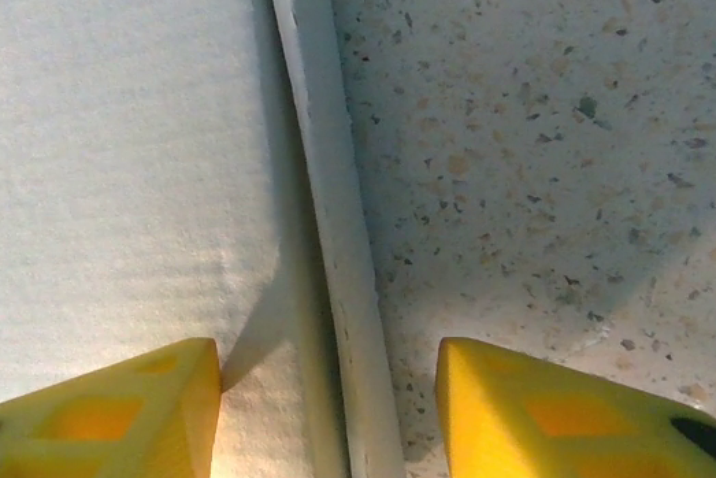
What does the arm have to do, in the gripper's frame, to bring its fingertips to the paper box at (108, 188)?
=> 0.042 m to the left, 0.023 m up, 0.023 m forward
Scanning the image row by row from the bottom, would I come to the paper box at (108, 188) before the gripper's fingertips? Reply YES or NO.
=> NO
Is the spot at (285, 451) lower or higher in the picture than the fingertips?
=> lower
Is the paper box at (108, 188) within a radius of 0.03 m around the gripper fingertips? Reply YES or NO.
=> NO
